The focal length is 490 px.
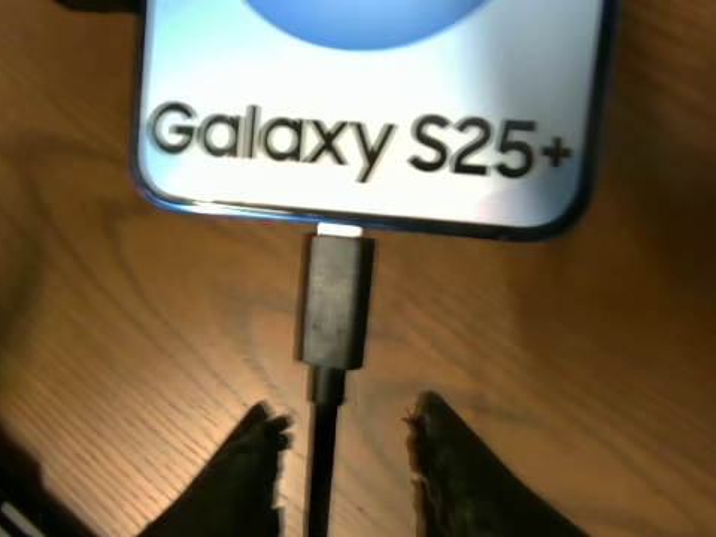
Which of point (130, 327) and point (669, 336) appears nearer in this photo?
point (669, 336)

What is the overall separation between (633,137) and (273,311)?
0.235m

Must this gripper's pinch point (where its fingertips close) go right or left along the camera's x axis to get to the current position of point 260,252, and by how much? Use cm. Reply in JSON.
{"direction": "left", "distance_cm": 5.6}

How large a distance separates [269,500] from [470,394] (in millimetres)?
203

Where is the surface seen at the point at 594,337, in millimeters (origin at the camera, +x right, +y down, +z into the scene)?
(129, 38, 272)

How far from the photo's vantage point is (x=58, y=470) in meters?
0.288

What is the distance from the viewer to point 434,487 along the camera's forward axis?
3.22 inches

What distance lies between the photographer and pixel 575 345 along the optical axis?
0.272m

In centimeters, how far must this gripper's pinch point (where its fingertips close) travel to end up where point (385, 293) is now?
19.5

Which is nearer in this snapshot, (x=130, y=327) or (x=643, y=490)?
(x=643, y=490)

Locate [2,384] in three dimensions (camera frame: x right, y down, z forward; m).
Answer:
(-0.233, 0.076, 0.302)

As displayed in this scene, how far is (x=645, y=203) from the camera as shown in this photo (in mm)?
282

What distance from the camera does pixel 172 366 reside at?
0.293 metres

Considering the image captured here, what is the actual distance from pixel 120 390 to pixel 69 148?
0.173 metres

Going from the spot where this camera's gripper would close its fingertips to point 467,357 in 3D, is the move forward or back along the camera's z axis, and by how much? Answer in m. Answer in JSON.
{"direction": "forward", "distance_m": 0.182}

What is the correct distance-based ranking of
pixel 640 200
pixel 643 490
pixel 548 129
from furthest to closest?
pixel 640 200 → pixel 643 490 → pixel 548 129

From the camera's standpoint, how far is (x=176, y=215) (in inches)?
12.20

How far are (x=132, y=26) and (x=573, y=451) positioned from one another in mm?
396

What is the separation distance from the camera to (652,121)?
0.290 m

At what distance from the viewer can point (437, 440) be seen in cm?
7.7

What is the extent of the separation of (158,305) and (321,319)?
250 mm

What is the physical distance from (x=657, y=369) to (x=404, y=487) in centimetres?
14.9

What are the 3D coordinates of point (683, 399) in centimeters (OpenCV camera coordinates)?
(17.1, 6.9, 26.2)

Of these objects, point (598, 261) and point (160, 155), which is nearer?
point (160, 155)

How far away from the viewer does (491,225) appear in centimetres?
7.5

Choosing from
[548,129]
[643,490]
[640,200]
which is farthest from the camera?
[640,200]

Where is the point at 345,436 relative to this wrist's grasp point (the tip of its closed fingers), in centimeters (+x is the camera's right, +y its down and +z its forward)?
(-0.2, 6.1, 18.0)
